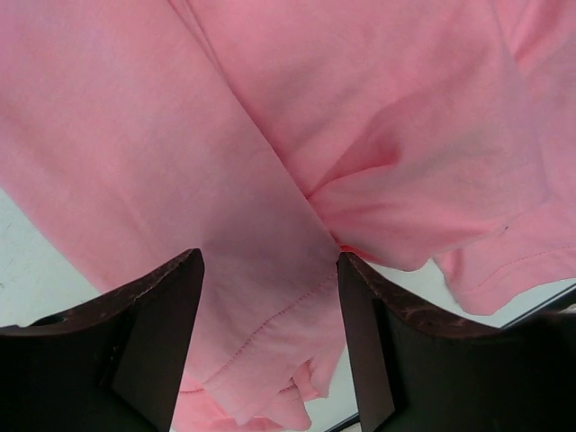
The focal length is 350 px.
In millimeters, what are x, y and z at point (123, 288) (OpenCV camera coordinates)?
(-45, 20, 101)

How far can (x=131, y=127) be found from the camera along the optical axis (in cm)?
14.0

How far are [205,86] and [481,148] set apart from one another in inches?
4.23

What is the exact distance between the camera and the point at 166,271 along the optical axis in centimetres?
11.7

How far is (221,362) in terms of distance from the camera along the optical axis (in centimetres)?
18.5

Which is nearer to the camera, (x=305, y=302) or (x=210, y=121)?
(x=210, y=121)

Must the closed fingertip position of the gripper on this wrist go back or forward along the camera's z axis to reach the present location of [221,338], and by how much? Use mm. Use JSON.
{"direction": "forward", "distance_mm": 33}

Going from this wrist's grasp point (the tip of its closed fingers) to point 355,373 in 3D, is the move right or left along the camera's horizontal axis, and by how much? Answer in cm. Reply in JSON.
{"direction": "right", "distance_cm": 3.0}

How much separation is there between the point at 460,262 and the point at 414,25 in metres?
0.121

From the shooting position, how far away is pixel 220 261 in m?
0.168

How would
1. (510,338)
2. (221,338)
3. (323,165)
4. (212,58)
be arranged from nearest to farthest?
1. (510,338)
2. (212,58)
3. (323,165)
4. (221,338)

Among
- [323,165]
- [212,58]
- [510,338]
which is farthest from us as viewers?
[323,165]

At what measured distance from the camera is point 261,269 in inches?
6.54

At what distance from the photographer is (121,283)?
0.557ft

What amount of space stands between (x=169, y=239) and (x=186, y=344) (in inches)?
2.10

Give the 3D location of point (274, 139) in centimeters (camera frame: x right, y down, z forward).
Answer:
(-0.3, -3.3, 14.6)

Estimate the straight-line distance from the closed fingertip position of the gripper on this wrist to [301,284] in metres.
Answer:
0.027

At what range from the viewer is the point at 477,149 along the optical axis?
0.135 m

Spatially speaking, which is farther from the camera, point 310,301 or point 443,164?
point 310,301

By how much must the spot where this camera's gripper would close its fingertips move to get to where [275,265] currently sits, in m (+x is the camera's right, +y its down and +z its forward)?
(0.003, 0.004, 0.015)

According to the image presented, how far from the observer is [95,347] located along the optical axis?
6.8 centimetres

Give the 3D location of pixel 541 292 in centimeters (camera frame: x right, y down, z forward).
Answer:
(15.0, 4.2, 20.1)

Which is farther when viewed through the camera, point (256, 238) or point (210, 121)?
point (256, 238)

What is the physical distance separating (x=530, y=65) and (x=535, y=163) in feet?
0.123

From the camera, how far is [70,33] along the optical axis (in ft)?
0.409

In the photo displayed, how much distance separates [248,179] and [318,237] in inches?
1.55

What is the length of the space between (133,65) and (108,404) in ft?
0.363
